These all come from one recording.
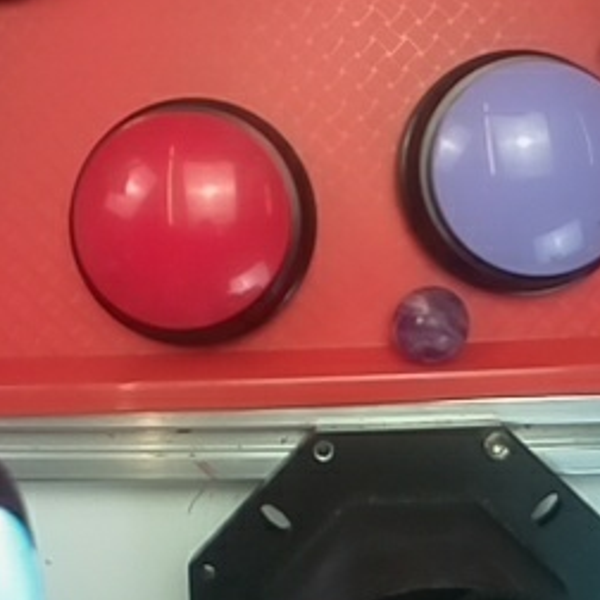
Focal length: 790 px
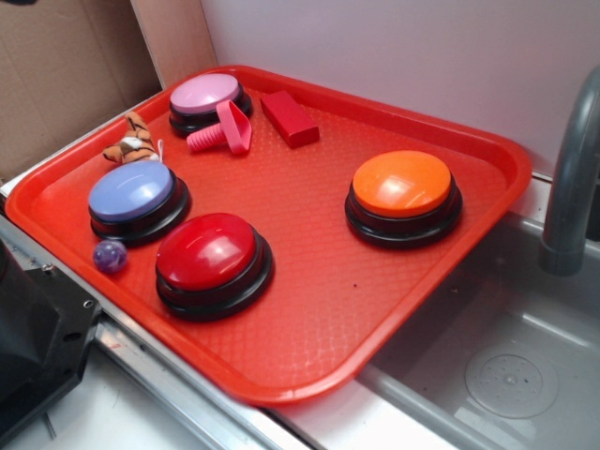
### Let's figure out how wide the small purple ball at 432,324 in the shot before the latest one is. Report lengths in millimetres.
26 mm

